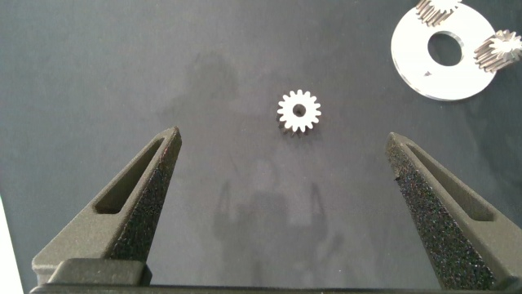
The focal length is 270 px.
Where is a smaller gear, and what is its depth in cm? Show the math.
Position in the image: (298, 113)
Edge pixels: (297, 92), (301, 134)
Apparent span = √((301 - 297)² + (134 - 92)²) = 42 px
Actual span ≈ 5.0 cm
Distance from the camera = focal length × actual span / apparent span = 270 × 5.0 / 42 = 32.1 cm
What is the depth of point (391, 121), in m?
0.338
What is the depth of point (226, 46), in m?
0.351
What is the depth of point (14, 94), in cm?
33.7
